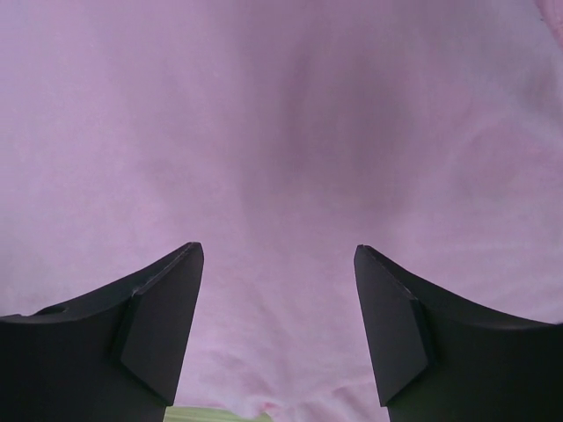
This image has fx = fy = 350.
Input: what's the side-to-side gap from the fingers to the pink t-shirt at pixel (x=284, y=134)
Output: Right 0.3 centimeters
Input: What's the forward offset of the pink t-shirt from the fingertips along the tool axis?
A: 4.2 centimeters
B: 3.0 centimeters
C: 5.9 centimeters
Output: C
